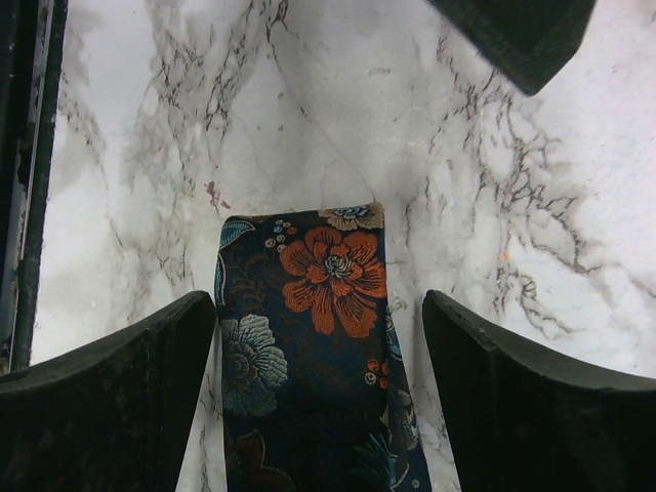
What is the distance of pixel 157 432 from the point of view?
0.102 m

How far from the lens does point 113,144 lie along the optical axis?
0.175 m

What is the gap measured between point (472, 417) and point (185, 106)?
162mm

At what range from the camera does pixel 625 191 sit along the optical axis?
0.517 feet

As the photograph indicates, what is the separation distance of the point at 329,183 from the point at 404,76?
5.6 centimetres

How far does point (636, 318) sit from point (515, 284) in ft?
0.153

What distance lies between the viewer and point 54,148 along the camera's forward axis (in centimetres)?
17.7

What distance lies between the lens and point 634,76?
0.163 meters

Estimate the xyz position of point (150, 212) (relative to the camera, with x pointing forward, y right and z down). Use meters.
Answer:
(0.170, -0.077, -0.015)

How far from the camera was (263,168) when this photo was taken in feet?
0.554

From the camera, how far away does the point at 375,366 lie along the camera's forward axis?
0.101 metres

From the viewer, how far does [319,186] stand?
166 millimetres

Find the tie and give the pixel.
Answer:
(308, 338)

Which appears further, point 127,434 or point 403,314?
point 403,314

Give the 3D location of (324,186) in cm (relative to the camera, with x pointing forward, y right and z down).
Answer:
(16.6, -0.3, -2.6)

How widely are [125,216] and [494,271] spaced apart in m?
0.154

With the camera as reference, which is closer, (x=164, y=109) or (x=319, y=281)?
(x=319, y=281)

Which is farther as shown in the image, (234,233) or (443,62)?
(443,62)
